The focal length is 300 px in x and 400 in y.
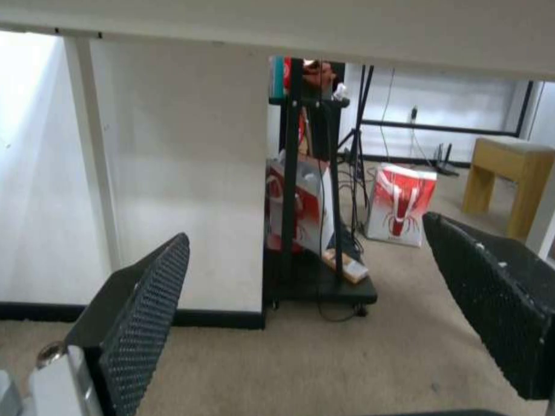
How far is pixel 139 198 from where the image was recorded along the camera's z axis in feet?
2.804

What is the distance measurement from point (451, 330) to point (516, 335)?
116.3 centimetres

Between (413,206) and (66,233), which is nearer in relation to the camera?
(66,233)

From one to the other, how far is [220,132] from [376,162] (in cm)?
244.4

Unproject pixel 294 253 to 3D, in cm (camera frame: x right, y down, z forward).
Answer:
(7.4, 14.4, 122.1)

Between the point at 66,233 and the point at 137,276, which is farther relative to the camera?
the point at 66,233

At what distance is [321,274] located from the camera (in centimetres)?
112.3

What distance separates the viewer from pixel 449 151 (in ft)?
9.568

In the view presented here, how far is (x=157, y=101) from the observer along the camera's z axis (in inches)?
30.81

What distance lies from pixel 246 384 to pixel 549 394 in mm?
827

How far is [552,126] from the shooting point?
261.9 centimetres

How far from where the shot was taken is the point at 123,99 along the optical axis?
2.556 ft

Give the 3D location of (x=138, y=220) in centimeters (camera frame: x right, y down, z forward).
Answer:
(-40.9, 2.8, 87.2)

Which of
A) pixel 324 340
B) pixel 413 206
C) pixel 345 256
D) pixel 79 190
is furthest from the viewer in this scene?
pixel 413 206

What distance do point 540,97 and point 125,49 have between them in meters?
3.428

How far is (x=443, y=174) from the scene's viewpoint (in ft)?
9.177

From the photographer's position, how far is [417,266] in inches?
54.27

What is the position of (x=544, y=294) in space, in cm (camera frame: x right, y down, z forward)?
(6.4, 1.6, 6.9)

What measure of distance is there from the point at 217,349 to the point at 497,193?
2.571 metres

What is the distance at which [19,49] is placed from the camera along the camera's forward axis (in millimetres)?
742

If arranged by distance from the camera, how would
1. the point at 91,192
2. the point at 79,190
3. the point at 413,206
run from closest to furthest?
the point at 91,192, the point at 79,190, the point at 413,206

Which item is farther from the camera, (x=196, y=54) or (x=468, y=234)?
(x=196, y=54)

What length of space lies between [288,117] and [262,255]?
0.334 meters
